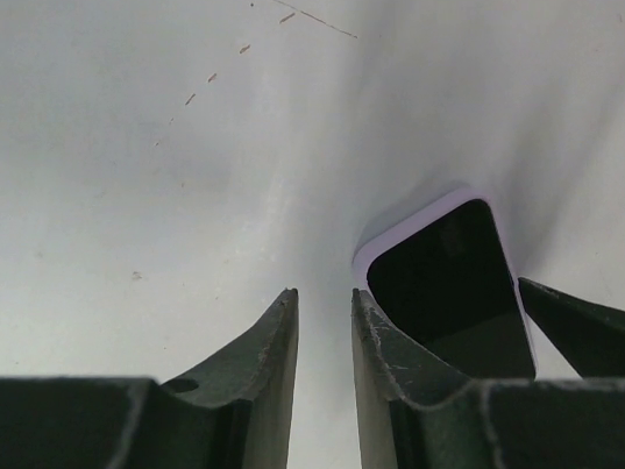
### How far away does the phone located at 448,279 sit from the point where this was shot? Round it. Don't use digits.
nine inches

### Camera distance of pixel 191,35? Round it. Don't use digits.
six inches

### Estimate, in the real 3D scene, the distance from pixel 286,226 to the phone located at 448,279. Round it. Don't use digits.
three inches

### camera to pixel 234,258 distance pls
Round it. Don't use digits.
seven inches

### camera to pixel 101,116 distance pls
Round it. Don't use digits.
six inches

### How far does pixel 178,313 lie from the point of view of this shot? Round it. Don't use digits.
seven inches

